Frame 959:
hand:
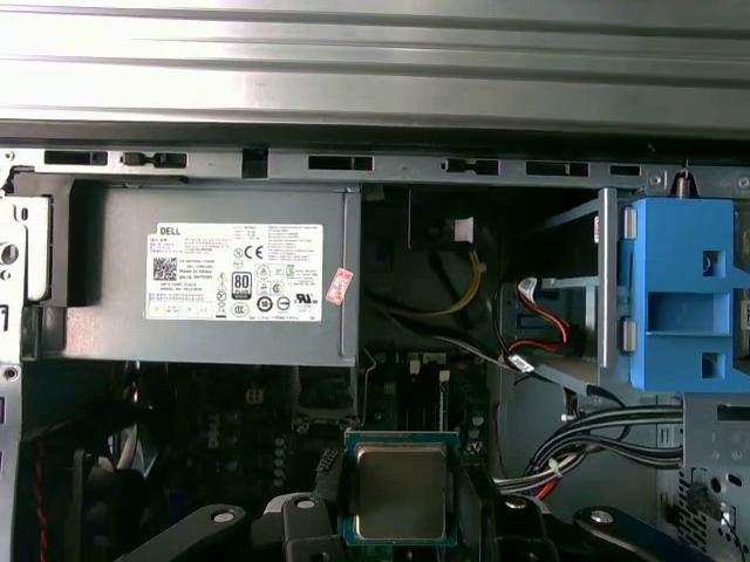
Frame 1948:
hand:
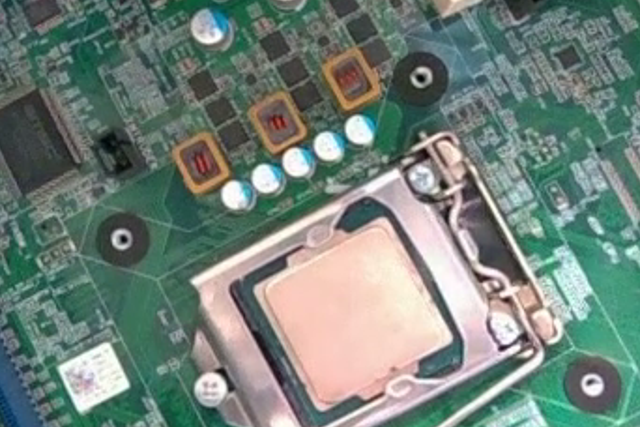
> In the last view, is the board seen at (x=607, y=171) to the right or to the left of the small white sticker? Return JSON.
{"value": "right"}
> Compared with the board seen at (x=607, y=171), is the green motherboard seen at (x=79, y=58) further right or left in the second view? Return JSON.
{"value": "left"}
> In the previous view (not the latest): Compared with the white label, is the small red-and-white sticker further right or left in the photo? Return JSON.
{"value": "right"}
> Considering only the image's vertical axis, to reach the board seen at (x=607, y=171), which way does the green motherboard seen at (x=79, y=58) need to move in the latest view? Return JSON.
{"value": "down"}
